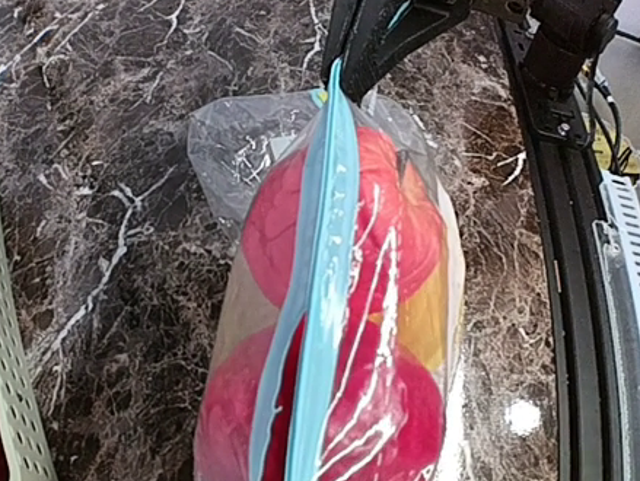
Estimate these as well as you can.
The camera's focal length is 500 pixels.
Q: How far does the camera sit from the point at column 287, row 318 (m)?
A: Roughly 0.117 m.
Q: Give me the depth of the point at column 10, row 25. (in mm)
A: Roughly 503 mm.
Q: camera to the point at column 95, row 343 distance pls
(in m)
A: Roughly 0.304 m.
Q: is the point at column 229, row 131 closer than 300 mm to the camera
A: No.
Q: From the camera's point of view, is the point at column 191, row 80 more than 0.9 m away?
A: No.
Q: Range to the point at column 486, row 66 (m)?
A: Roughly 0.522 m.
